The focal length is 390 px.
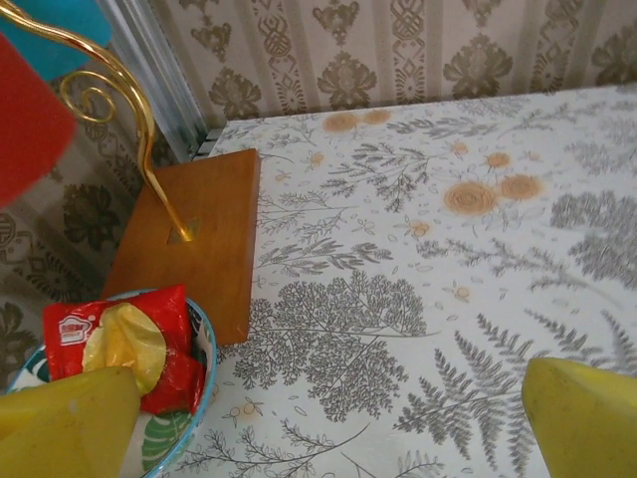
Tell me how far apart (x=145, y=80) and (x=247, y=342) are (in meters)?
0.325

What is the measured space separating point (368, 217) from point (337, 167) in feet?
0.257

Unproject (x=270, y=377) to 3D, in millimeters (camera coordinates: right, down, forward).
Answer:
(-34, 90, 251)

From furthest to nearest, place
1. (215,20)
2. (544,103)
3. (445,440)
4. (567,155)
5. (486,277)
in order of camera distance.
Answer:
(215,20) → (544,103) → (567,155) → (486,277) → (445,440)

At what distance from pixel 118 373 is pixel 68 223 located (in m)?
0.337

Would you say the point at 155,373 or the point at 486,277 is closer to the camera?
the point at 155,373

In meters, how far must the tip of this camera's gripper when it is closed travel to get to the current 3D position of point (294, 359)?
0.170

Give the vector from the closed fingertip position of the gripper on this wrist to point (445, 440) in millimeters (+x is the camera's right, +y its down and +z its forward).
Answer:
(65, 74, 114)

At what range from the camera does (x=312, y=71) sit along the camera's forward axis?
44.1cm

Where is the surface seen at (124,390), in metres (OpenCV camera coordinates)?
(-0.046, 0.035, 0.090)

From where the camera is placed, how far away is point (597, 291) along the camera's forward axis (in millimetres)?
245

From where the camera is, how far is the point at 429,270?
28.2 cm

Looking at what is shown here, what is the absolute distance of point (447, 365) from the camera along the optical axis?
23.4 cm

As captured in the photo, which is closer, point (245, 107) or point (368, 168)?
point (368, 168)

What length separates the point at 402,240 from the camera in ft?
1.002

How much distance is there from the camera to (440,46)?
397 millimetres

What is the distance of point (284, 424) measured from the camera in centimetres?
23.0

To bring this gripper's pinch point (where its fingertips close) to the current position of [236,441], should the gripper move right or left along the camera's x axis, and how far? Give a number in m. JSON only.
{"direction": "left", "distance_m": 0.053}

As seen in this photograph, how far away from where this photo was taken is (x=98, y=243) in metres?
0.394

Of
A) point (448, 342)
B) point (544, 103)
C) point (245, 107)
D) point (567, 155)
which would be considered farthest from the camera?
point (245, 107)

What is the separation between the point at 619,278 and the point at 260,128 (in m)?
0.375

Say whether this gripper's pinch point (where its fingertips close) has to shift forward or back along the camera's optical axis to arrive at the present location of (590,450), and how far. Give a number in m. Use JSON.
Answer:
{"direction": "back", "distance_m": 0.022}

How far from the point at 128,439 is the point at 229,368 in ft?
0.575

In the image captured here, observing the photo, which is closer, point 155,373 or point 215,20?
point 155,373

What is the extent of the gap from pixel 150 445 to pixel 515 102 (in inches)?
16.98

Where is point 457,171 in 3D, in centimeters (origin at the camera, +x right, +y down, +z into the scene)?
(12.1, -6.0, 34.5)

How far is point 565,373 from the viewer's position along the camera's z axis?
80mm
